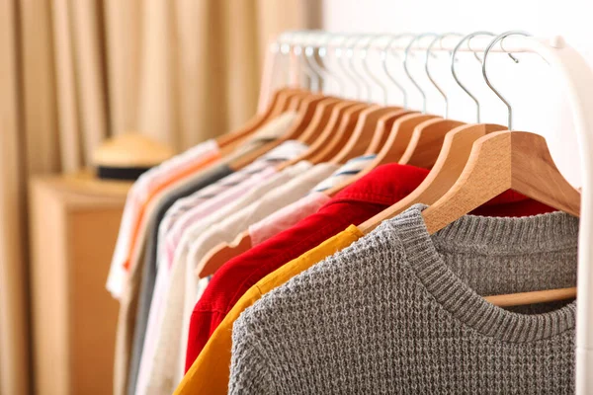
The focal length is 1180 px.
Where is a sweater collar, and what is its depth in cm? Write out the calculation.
Position in the image: (496, 242)
Edges: (378, 228), (575, 303)
Span in pixels = sqrt((575 - 378)^2 + (303 - 228)^2) = 211 px
Actual span: about 20.6 cm
Depth = focal length * actual span / span in pixels = 1180 * 20.6 / 211 = 115.2 cm
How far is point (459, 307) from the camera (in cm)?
113.3
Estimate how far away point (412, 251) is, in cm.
112.6
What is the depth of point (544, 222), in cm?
117.7
